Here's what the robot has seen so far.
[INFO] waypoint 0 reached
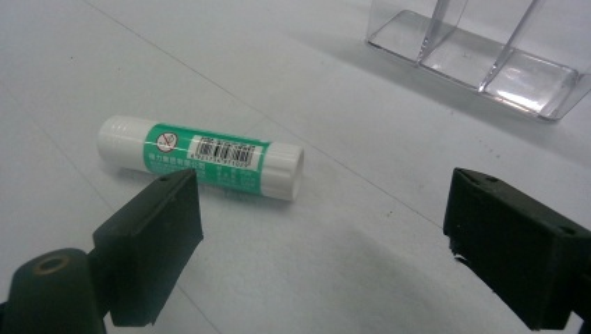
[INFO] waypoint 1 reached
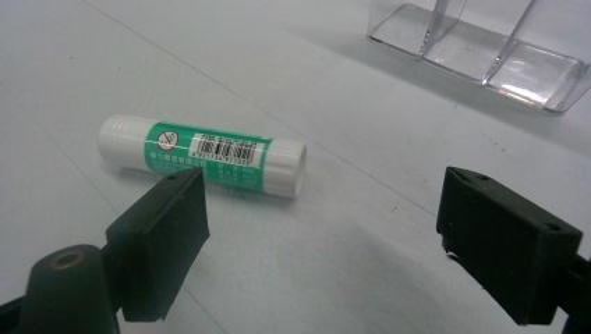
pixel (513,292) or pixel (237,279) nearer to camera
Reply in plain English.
Pixel (513,292) is nearer.
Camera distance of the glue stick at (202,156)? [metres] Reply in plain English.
Around 0.132 m.
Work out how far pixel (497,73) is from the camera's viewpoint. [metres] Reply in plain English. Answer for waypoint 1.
0.189 m from the camera.
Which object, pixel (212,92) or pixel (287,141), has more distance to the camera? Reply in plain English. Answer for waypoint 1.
I think pixel (212,92).
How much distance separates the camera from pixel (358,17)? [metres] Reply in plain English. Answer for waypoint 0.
I'd say 0.239 m.
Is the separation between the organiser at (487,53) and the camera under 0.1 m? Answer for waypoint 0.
no
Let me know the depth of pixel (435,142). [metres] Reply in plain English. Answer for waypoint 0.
Somewhere near 0.165 m.
